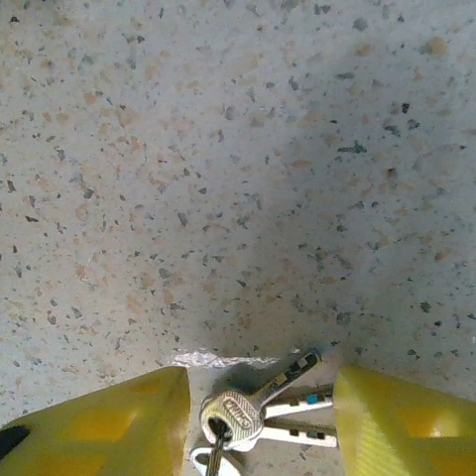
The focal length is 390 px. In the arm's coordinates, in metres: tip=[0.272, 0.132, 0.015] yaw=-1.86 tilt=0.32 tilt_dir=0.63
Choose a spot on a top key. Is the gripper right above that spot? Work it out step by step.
Top key: pixel (236, 415)
Going straight down, the gripper lands at: (268, 369)
Offset right in the image ≈ -0.007 m
Offset up in the image ≈ -0.011 m
Image right, in the arm's axes = (cos(yaw), sin(yaw)) = (cos(-1.86), sin(-1.86)) = (-0.285, -0.958)
Image up, in the arm's axes = (-sin(yaw), cos(yaw)) = (0.958, -0.285)
Move = offset right × image right + offset up × image up = -0.007 × (-0.285, -0.958) + (-0.011) × (0.958, -0.285) = (-0.009, 0.010) m
New position = tip + move = (0.272, 0.132) + (-0.009, 0.010) = (0.263, 0.142) m
Length of the move = √((-0.009)² + 0.010²) = 0.013 m
Lined up (within 0.02 m)? 0.013 < 0.02, so yes
